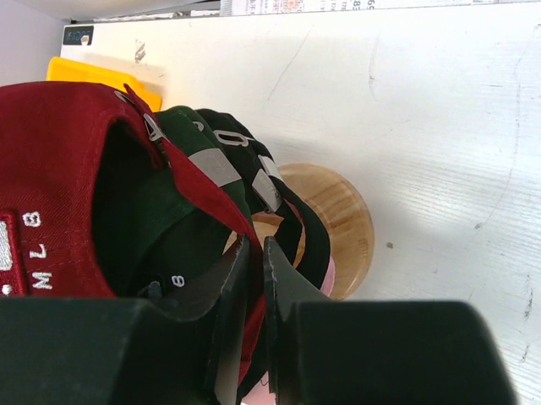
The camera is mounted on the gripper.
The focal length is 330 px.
**Question:** is the spot at 230,150 behind the spot at 103,365 depth-wise
Yes or no?
**Answer:** Yes

**Question:** How far apart are the spot at 230,150 and the spot at 330,267 in real space, point to point?
**Answer:** Around 0.08 metres.

**Question:** distance the spot at 236,24 and the spot at 176,115
**Answer:** Roughly 0.31 metres in a straight line.

**Question:** Using depth, how far is the spot at 103,365 from the spot at 204,164?
**Answer:** The distance is about 0.13 metres.

**Question:** The spot at 176,115 and the spot at 236,24: which is further from the camera?
**Answer:** The spot at 236,24 lies farther out.

**Question:** Tell me how far into the scene the spot at 204,164 sits, measured from the camera.
**Answer:** 0.15 metres from the camera.

**Question:** How far is the spot at 211,380 from where the picture was taken?
**Answer:** Roughly 0.07 metres.

